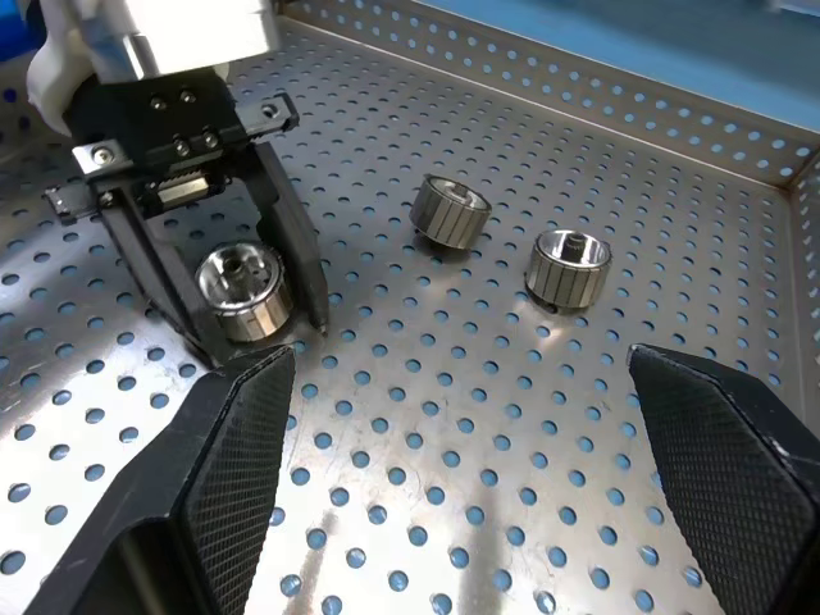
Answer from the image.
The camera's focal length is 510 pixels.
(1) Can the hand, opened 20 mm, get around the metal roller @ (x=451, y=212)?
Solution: No.
